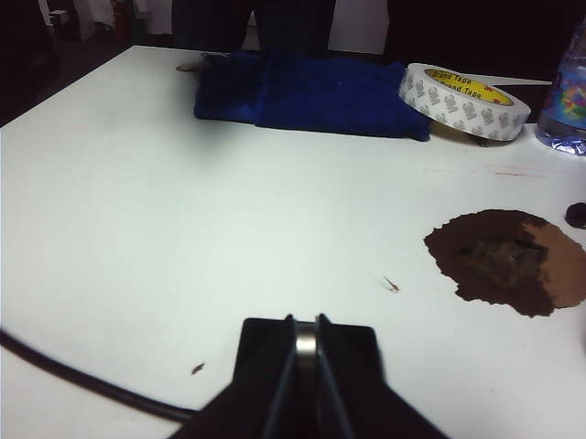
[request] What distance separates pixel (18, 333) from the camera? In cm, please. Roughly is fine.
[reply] 17 centimetres
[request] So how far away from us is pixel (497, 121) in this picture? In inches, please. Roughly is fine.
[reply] 14 inches
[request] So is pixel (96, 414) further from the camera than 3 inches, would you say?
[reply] yes
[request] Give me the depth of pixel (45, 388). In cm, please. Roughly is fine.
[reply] 15 centimetres
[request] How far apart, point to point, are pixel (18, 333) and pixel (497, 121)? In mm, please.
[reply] 355 millimetres
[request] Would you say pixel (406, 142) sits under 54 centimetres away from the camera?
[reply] yes
